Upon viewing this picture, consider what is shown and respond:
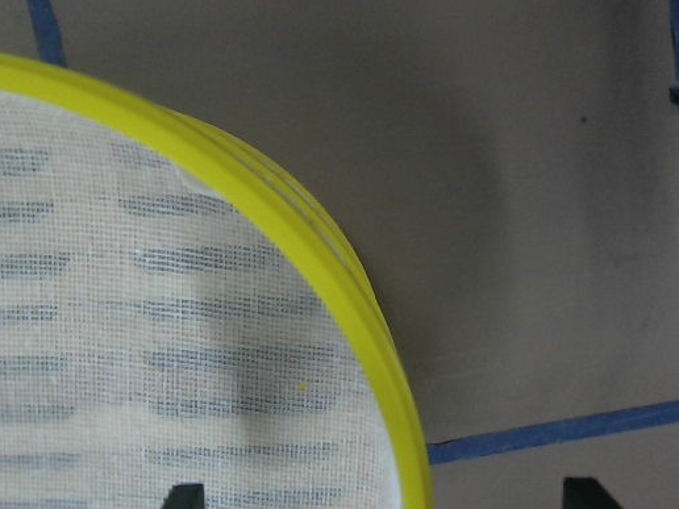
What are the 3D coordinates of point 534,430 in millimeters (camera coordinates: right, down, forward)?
(83, 75, 258)

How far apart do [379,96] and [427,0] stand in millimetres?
40

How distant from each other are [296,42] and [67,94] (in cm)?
13.2

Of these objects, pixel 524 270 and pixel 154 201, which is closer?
pixel 154 201

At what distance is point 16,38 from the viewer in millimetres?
237

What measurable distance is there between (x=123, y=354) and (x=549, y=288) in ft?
0.553

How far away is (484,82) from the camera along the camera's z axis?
0.241 m

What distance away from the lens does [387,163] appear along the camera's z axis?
0.244 metres

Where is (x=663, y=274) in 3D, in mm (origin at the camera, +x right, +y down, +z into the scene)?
(132, 8, 250)

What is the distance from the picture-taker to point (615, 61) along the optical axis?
24.0 centimetres

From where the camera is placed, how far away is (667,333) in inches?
9.97

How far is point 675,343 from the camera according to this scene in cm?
25.4

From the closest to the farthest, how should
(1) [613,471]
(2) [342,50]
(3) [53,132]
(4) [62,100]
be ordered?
1. (4) [62,100]
2. (3) [53,132]
3. (2) [342,50]
4. (1) [613,471]

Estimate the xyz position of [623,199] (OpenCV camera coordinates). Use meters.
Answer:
(0.113, -0.022, 0.246)

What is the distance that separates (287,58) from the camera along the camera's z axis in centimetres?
23.9

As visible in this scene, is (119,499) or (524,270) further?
(524,270)

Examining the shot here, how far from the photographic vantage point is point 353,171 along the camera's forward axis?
0.801 feet

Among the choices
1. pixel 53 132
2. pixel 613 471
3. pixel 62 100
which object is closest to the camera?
pixel 62 100

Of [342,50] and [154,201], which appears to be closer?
[154,201]

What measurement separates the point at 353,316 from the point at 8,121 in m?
0.099

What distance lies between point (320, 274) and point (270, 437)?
0.065 meters

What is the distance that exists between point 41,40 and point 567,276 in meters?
0.228

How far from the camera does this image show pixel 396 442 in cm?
13.1
